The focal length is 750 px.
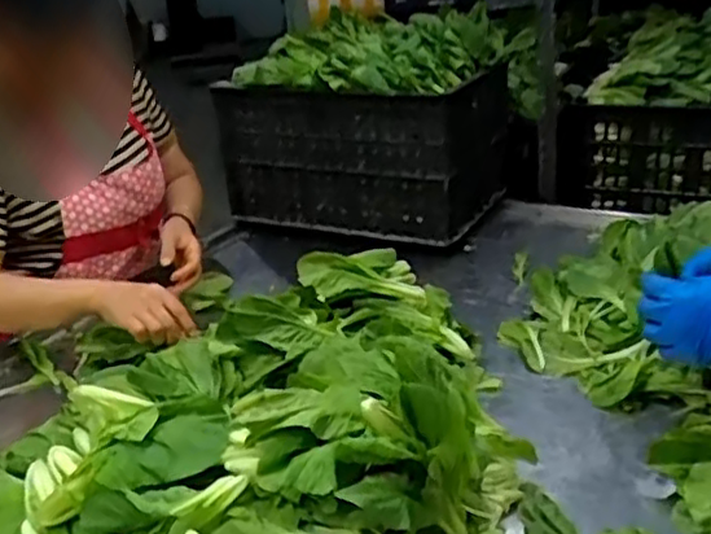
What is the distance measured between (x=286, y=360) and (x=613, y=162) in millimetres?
899

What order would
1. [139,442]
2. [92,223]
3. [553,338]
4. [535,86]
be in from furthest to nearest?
[535,86]
[92,223]
[553,338]
[139,442]

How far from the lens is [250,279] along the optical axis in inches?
48.77

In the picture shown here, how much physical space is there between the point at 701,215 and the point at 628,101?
35.4 centimetres

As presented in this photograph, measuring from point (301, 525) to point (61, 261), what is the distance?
25.75 inches

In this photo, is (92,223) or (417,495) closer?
(417,495)

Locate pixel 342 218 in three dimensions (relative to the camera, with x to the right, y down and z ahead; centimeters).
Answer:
(-2.3, -8.7, 133.6)

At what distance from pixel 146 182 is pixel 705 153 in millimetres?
953

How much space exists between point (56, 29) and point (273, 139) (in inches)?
15.06

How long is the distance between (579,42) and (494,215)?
0.760 m

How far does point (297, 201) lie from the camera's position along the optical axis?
136.1 cm

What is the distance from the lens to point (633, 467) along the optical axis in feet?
2.434

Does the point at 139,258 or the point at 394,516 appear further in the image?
the point at 139,258

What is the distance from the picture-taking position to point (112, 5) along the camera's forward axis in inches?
45.80

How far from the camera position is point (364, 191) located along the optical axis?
1275mm

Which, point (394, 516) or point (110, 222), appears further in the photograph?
point (110, 222)

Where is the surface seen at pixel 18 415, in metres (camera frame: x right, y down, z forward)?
(-0.401, 0.177, 0.893)

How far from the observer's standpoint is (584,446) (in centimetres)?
76.9

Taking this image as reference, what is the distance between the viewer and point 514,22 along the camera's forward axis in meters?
2.000

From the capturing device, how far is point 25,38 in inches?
48.18

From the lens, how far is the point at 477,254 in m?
1.248

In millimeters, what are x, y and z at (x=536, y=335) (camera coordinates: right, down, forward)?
(231, 87, 956)

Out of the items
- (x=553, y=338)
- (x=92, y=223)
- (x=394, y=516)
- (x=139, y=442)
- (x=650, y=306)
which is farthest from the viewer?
(x=92, y=223)
